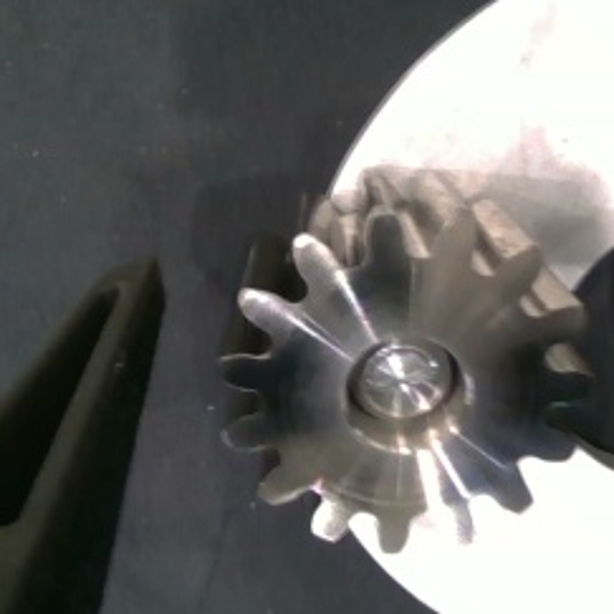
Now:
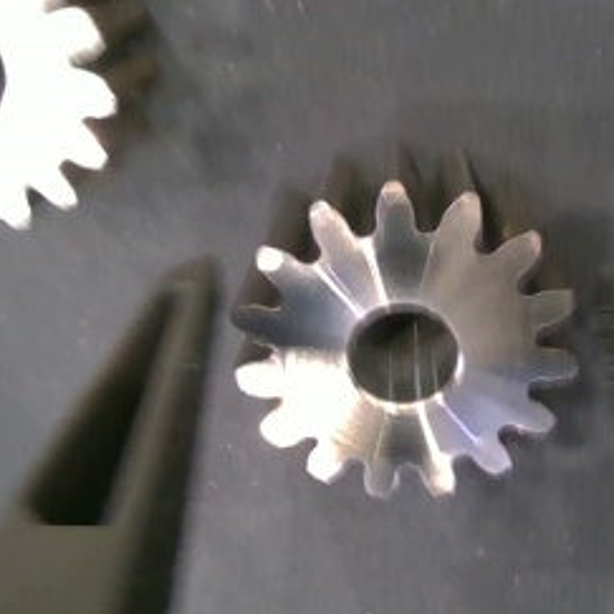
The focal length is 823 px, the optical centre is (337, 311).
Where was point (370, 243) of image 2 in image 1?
moved
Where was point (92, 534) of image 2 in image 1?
on the gripper
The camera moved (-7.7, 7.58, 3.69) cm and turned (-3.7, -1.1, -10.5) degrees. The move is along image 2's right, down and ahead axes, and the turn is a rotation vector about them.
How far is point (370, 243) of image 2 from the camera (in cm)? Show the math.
Same point in image 1: it moved, so can't triangulate
Depth ≈ 12.2 cm
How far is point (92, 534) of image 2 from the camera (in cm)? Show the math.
Same point in image 1: it moves with the camera, so can't triangulate
Depth ≈ 7.6 cm
